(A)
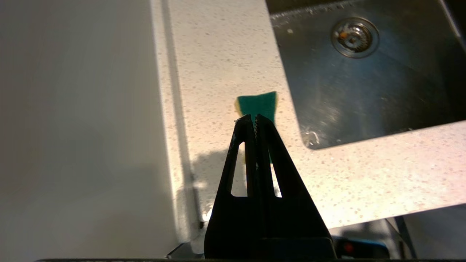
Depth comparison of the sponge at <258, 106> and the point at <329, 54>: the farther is the point at <329, 54>.
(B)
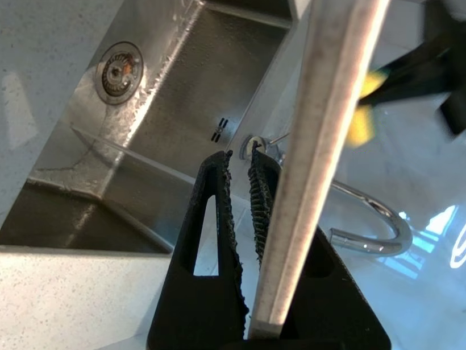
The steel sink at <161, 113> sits 27.1 inches from the camera.
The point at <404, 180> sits 27.8 inches from the camera.
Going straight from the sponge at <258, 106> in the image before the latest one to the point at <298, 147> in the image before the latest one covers 3.0 inches.
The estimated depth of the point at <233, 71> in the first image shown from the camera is 13.8 inches.
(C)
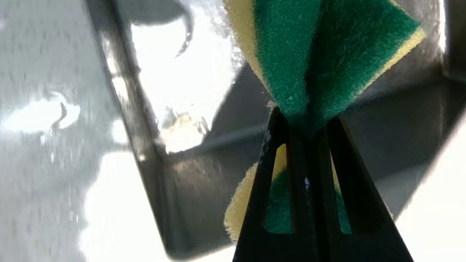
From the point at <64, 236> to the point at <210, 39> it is 11.9 inches.
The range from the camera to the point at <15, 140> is 10.7 inches.
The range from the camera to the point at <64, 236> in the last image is 11.7 inches.
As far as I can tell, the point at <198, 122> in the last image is 20.5 inches from the camera.
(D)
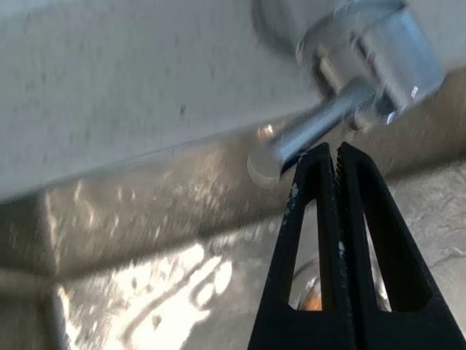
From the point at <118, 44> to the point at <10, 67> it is 2.3 inches.
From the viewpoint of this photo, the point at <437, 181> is 17.8 inches away.
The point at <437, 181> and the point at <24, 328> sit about 15.5 inches from each other.
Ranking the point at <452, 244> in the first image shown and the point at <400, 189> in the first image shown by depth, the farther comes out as the point at <452, 244> in the first image shown.
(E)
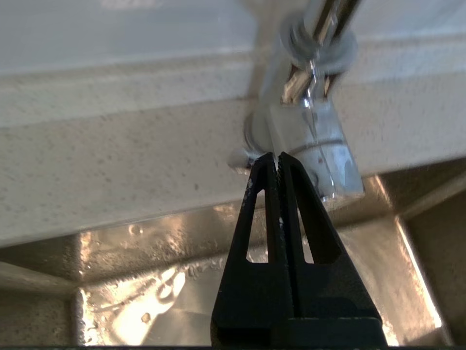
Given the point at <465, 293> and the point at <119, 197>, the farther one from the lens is the point at <465, 293>.
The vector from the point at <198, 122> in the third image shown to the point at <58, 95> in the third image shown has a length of 10.2 inches.
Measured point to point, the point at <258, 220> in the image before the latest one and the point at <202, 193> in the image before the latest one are 5.1 inches apart.
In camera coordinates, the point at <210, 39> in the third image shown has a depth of 20.0 inches.
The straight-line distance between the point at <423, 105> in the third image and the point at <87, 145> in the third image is 17.6 inches.
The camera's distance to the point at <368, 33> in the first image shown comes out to 23.6 inches.
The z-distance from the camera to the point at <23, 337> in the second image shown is 14.8 inches.
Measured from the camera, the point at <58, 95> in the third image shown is 10.8 inches away.
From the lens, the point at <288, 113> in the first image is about 12.9 inches away.
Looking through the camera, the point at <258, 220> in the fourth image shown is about 18.0 inches away.
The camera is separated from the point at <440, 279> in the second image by 25.7 inches.
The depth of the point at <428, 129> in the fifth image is 12.6 inches.
